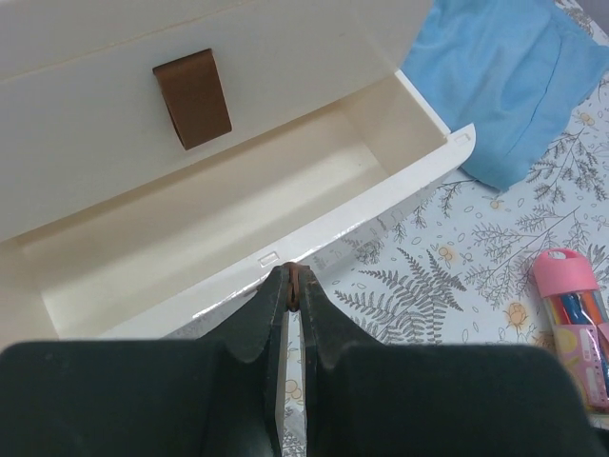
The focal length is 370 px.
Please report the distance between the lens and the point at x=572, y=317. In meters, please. 0.305m
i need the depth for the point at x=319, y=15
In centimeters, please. 13.3cm
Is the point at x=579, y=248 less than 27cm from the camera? No
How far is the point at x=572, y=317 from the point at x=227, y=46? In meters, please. 0.337m
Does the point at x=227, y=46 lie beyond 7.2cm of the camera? Yes
